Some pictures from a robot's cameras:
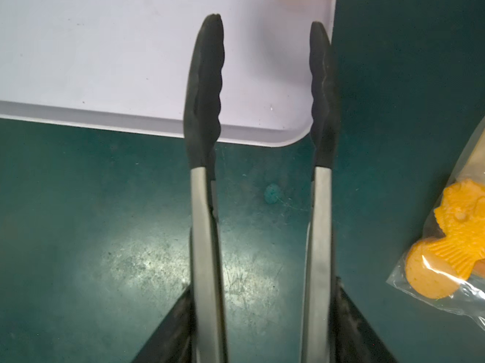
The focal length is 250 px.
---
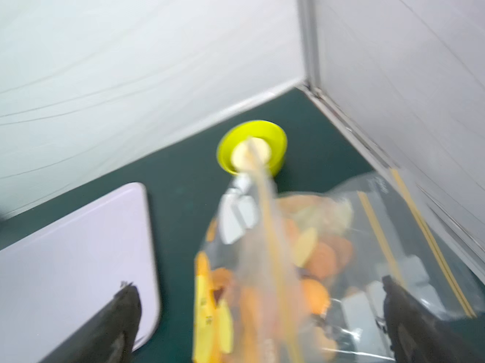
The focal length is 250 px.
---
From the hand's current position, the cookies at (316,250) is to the right.
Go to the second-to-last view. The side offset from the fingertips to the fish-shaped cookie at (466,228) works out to 5.5 in to the right.
